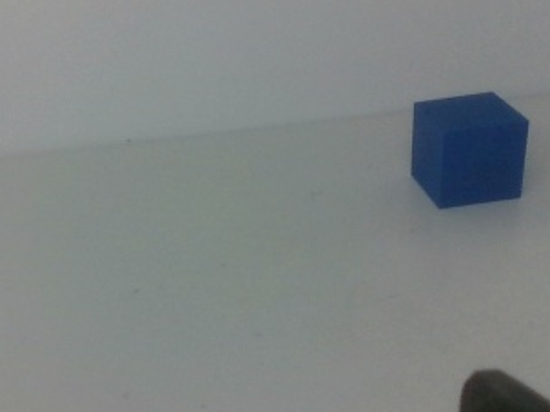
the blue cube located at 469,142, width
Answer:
Approximately 2.7 in.
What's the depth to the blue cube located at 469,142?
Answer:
Approximately 19.1 in.
